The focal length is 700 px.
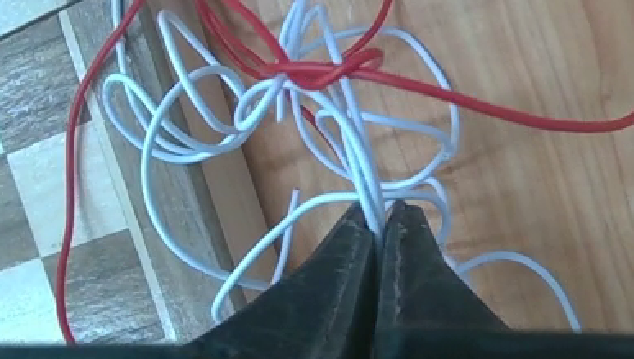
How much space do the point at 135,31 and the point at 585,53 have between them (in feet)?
0.363

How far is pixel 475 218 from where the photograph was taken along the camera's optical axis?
0.177 meters

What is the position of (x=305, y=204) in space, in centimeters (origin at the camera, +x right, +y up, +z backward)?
(-0.2, -0.6, -18.7)

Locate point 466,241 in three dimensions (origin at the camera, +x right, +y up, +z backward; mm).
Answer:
(39, -16, -179)

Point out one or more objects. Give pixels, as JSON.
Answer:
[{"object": "cables", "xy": [315, 71]}]

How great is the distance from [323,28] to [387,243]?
8.2cm

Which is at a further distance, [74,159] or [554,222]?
[74,159]

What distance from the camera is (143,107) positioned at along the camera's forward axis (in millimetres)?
182

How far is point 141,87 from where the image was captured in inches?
7.12

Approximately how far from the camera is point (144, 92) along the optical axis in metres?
0.180

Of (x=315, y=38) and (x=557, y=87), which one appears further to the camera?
(x=315, y=38)

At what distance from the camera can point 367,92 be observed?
184 millimetres

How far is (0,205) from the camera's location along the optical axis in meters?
0.204

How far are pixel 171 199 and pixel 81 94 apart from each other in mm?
36

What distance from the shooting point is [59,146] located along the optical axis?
0.193 m

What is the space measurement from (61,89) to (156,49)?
1.16 inches

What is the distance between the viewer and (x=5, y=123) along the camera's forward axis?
19.9 cm

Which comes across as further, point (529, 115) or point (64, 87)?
point (64, 87)
